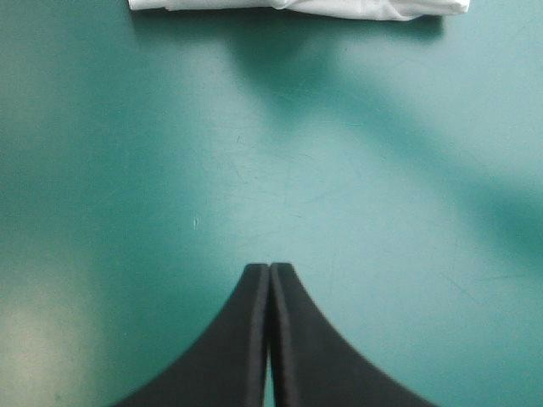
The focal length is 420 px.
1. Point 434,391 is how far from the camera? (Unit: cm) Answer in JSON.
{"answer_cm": 28.4}
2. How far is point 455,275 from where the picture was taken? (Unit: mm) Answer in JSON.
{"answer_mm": 303}
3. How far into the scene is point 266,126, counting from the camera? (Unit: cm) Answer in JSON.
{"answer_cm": 31.6}
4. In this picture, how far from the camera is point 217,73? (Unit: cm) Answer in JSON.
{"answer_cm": 32.2}
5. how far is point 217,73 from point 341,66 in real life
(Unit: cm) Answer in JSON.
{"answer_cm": 9.8}
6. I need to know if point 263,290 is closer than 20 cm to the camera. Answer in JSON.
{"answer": true}
